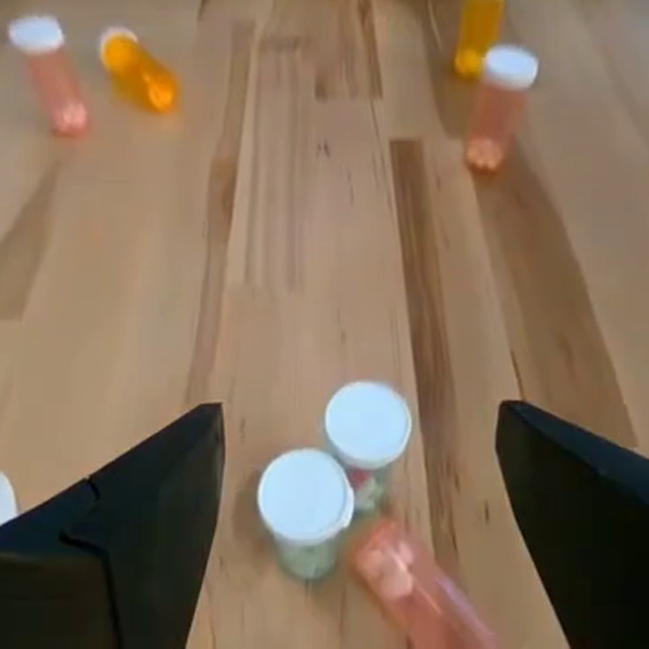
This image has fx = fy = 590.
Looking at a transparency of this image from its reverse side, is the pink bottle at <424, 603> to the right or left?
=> Left.
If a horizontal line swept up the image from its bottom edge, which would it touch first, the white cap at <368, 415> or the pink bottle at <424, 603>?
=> The pink bottle.
